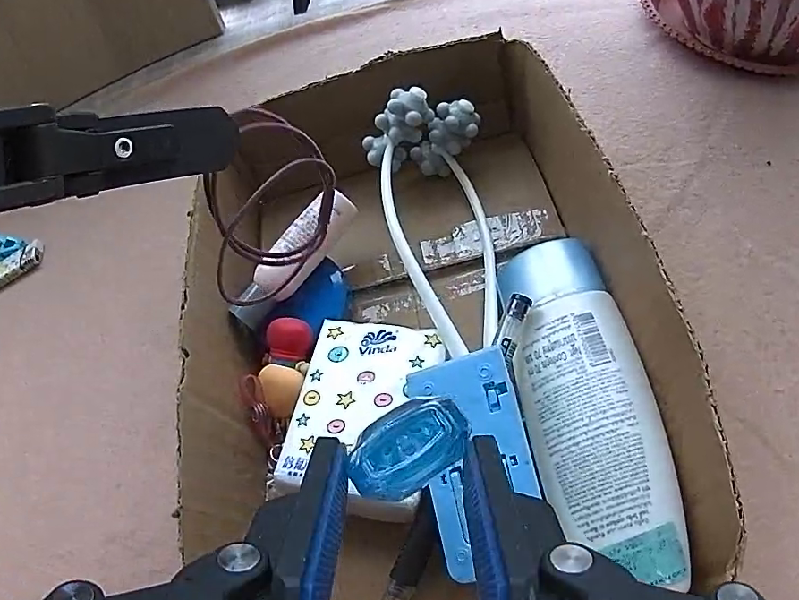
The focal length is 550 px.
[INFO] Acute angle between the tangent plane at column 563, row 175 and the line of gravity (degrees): 10
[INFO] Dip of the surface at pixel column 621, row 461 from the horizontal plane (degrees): 6
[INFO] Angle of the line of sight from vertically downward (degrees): 33
